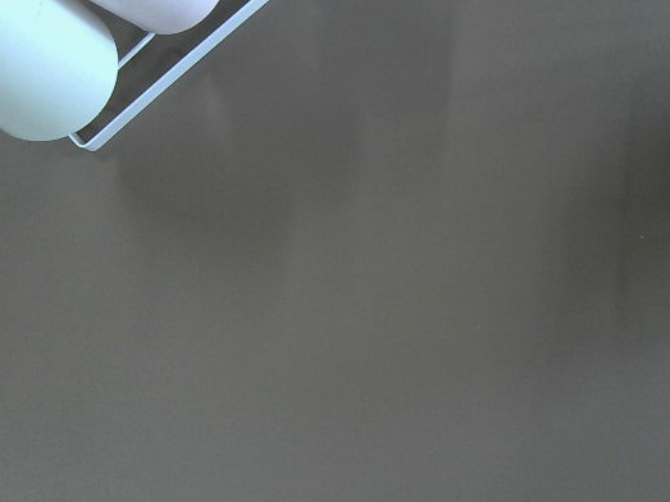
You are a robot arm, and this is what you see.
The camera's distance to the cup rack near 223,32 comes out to 38.4cm.
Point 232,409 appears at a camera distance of 38.5cm.
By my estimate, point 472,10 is 37.8cm from the camera.
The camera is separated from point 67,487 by 39.1cm.
